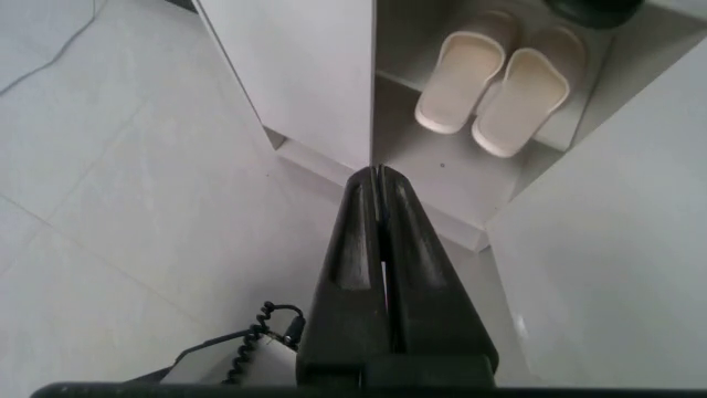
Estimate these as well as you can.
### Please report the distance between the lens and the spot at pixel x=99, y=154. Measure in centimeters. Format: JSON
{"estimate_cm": 74.9}

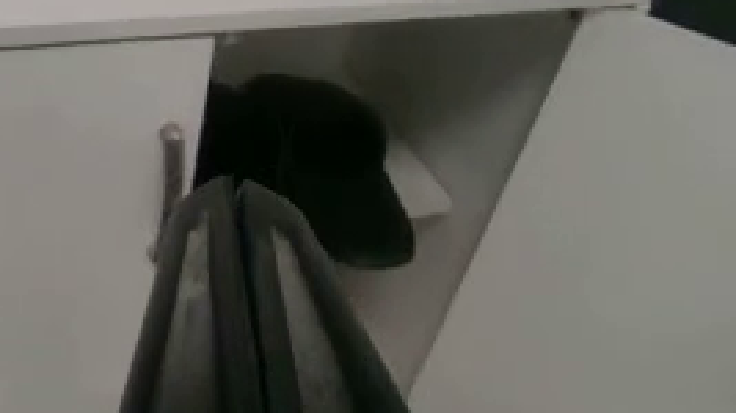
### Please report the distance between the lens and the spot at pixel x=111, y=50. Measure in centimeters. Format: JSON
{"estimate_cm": 29.8}

